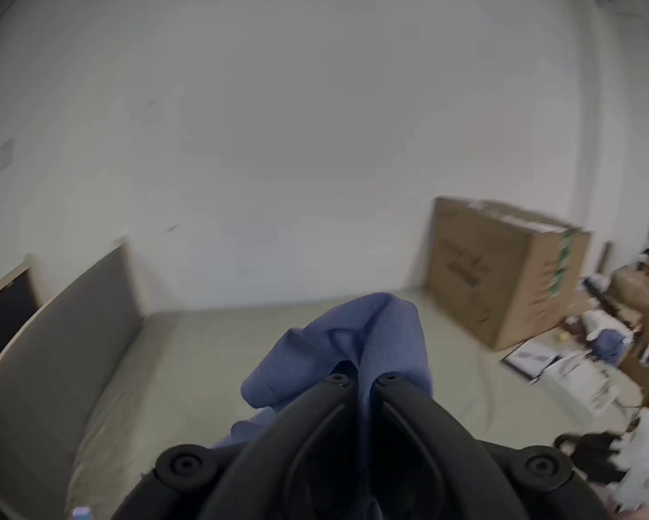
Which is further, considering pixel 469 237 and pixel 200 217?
pixel 200 217

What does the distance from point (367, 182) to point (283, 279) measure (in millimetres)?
591

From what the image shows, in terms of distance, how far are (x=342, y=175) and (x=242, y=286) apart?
0.681 meters

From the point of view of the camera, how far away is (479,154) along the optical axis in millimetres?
1124

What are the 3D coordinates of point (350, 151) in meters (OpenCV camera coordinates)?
(0.102, -0.467, 1.026)

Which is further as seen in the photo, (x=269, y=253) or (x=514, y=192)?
(x=514, y=192)

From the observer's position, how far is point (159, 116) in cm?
81.2

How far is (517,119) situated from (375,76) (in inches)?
37.85

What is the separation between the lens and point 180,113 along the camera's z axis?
83.0 centimetres

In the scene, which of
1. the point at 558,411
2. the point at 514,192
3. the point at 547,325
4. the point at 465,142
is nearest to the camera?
the point at 558,411

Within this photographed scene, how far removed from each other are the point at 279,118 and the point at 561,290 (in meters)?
1.439

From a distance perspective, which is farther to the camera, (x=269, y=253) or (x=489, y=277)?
(x=269, y=253)

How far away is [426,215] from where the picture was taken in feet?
3.961

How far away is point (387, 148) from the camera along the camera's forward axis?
1.046 metres

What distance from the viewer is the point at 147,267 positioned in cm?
102.7

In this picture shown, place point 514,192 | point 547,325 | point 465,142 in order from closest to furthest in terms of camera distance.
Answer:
point 547,325 < point 465,142 < point 514,192

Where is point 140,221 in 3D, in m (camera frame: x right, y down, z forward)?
(-0.832, -0.163, 0.951)

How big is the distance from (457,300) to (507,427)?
0.568 metres

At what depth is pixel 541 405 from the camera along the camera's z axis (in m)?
0.532

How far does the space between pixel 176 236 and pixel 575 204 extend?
2.818 metres

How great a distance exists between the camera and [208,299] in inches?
44.96

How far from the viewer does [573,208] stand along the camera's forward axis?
4.564 feet

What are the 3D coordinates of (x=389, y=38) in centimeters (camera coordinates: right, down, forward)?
(25.3, -101.4, 83.2)
